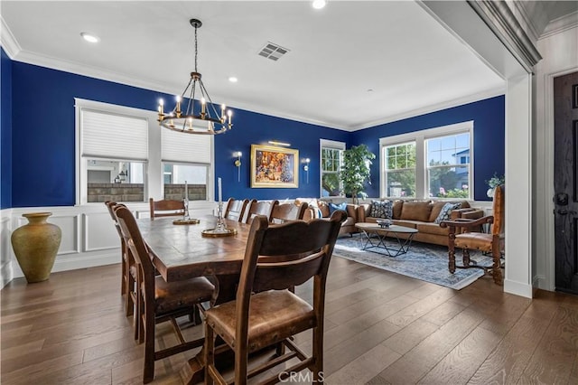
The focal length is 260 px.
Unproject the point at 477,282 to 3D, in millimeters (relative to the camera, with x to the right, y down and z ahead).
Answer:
(2177, 1039, 3018)

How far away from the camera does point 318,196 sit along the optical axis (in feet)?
21.6

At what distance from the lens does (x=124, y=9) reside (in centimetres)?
248

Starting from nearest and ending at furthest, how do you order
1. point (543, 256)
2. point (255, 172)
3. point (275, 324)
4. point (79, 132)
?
point (275, 324) → point (543, 256) → point (79, 132) → point (255, 172)

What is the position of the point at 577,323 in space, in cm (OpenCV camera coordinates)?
(228, 104, 206)

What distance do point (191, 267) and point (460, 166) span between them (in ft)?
18.6

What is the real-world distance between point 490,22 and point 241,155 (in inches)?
163

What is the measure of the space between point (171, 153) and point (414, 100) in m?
4.67

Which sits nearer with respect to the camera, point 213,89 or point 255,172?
point 213,89

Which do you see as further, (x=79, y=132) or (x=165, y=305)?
(x=79, y=132)

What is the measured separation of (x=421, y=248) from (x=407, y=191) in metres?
1.72

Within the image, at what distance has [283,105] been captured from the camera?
17.6 feet

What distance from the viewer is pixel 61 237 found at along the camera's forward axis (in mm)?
3459

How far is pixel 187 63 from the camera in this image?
3.54m

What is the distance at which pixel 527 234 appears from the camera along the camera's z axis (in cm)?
262

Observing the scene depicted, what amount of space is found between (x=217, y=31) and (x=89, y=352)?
3.05m

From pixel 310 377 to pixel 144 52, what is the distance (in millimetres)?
3832

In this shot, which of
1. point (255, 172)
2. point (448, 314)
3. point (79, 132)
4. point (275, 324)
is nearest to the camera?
point (275, 324)

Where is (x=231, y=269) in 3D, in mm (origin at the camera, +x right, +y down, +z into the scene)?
(-262, 353, 1194)

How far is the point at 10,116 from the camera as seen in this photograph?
3207 millimetres

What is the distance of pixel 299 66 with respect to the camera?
11.9 feet

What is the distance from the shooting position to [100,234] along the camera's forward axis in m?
3.76

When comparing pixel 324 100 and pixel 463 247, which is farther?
pixel 324 100
